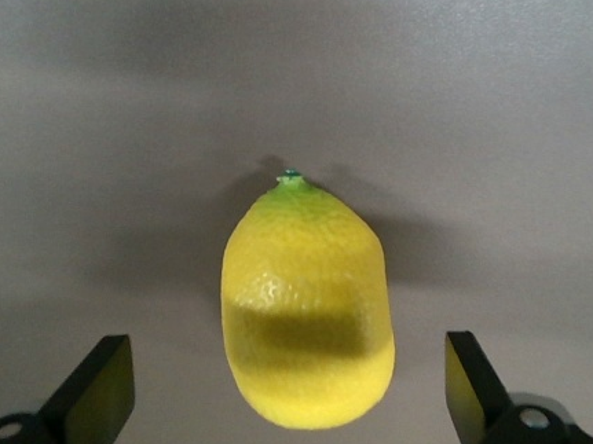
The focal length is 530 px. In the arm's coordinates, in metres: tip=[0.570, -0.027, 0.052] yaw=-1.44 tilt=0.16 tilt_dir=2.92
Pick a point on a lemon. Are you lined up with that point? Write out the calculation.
Lemon: at (307, 316)
Going straight down, the gripper lands at: (290, 340)
Gap right in the picture ≈ 0.005 m
Gap up in the picture ≈ 0.009 m
Picture right, in the arm's axes = (cos(yaw), sin(yaw)) = (cos(-1.44), sin(-1.44)) = (0.130, -0.991)
Picture up, in the arm's axes = (-sin(yaw), cos(yaw)) = (0.991, 0.130)
Move = gap right × picture right + gap up × picture up = 0.005 × (0.130, -0.991) + 0.009 × (0.991, 0.130) = (0.010, -0.004) m
Goal = tip + move = (0.570, -0.027) + (0.010, -0.004) = (0.580, -0.031) m
Length of the move = √(0.010² + (-0.004)²) = 0.011 m
Lined up (within 0.02 m)? 0.011 < 0.02, so yes
